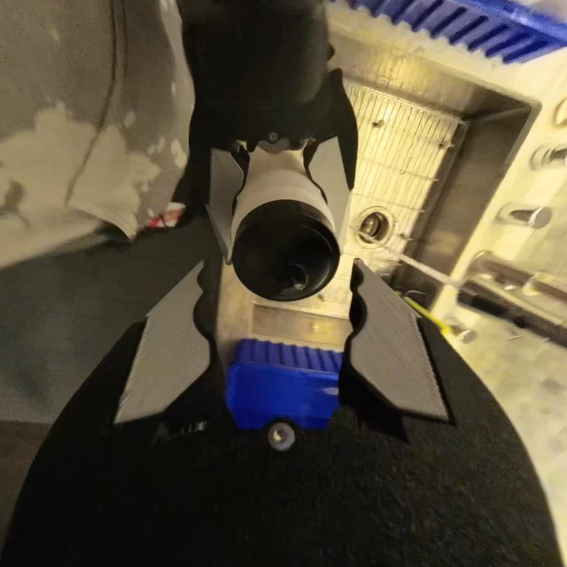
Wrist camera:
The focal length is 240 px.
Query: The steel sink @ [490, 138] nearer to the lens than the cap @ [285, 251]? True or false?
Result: False.
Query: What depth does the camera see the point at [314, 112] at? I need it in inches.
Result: About 5.8 inches from the camera.
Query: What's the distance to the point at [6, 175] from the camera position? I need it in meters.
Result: About 0.158 meters.
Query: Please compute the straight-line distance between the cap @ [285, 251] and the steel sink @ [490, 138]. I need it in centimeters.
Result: ~62.0 centimeters
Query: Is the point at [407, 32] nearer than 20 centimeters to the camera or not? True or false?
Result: False.
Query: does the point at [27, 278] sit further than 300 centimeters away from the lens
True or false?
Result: False.
